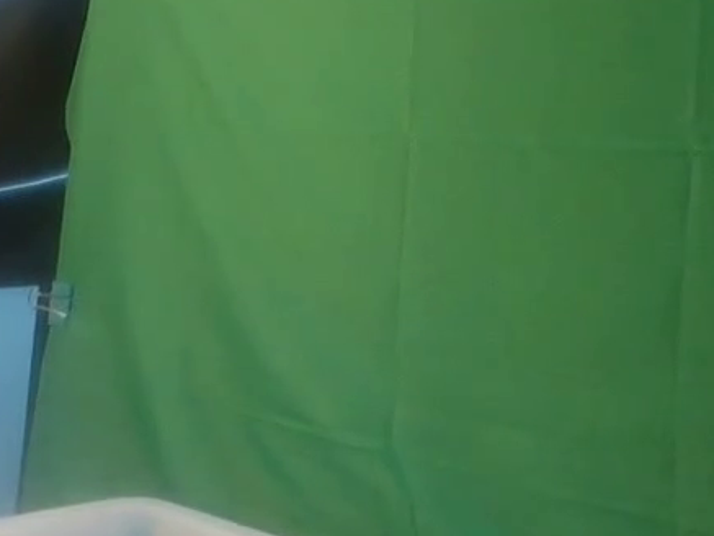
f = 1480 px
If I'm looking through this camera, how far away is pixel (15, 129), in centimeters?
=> around 114.5 cm
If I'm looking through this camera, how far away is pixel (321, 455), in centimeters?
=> around 92.2 cm
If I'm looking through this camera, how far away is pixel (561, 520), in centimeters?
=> around 80.7 cm
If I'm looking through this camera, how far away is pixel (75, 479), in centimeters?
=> around 107.7 cm
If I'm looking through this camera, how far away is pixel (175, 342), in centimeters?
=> around 101.6 cm
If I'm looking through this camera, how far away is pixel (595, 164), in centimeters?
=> around 79.6 cm
